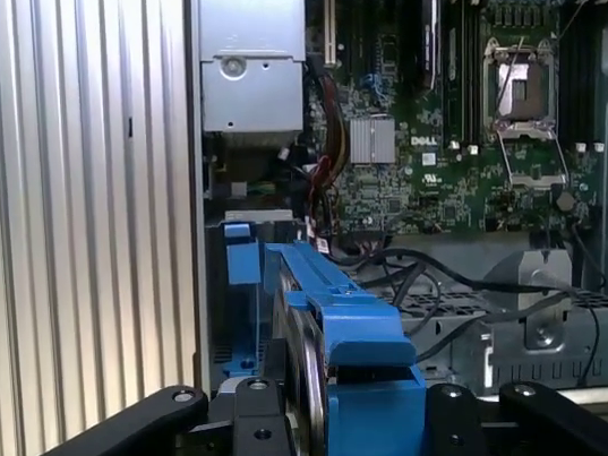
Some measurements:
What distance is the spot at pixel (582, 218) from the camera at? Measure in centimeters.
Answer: 47.3 centimeters
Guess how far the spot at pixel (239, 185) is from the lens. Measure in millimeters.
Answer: 338 millimeters
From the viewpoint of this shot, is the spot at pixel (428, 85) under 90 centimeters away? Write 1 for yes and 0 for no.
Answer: 1
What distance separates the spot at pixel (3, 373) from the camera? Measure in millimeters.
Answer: 426 millimeters
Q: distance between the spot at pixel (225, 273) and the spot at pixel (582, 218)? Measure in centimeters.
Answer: 38.9 centimeters
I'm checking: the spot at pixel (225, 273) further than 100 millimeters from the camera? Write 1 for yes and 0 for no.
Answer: 1
